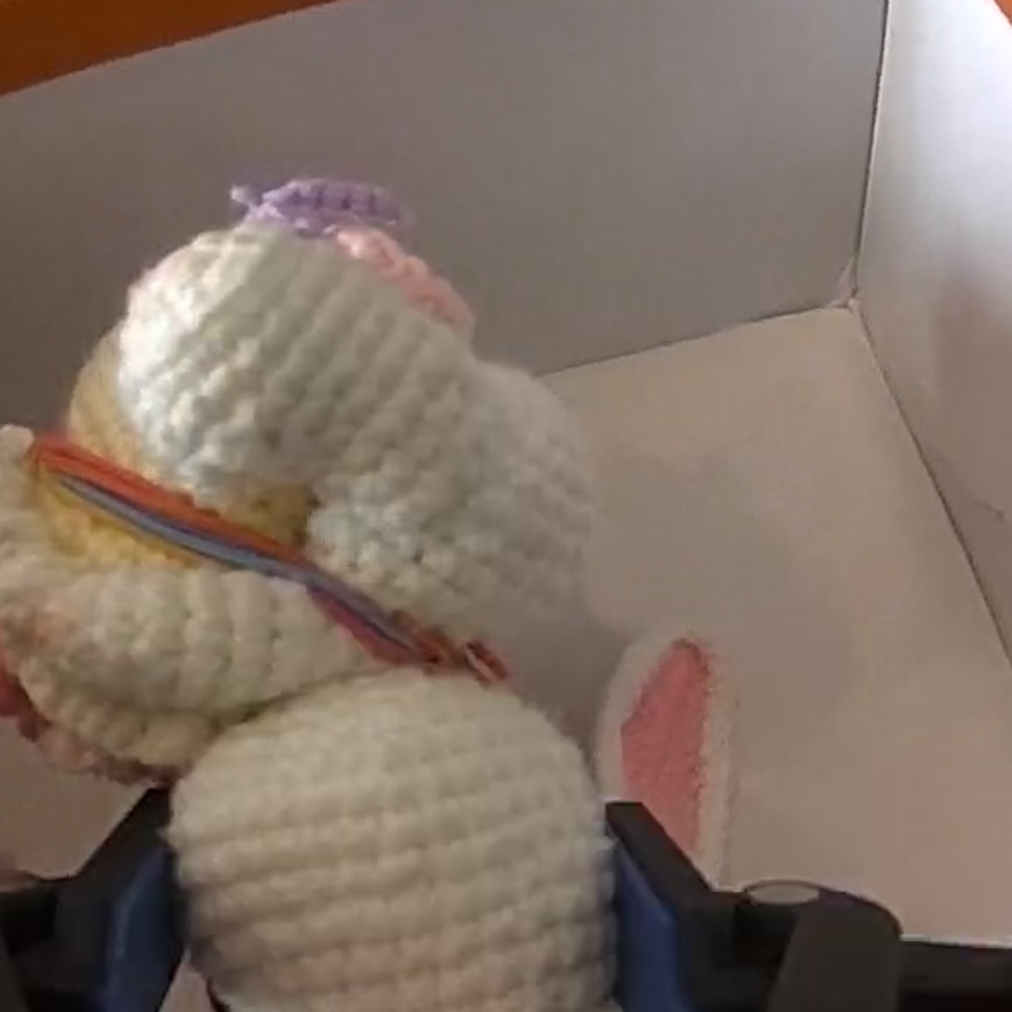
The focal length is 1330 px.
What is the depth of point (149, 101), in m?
0.18
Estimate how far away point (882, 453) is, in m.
0.23
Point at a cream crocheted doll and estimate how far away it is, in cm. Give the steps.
Position in the image: (269, 555)
Edge pixels: (169, 835), (588, 499)
Span in pixels = sqrt((588 - 169)**2 + (835 - 499)**2) = 537 px
True span ~ 5.2 cm
Depth = focal length * true span / span in pixels = 1330 * 5.2 / 537 = 12.9 cm
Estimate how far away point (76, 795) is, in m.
0.22
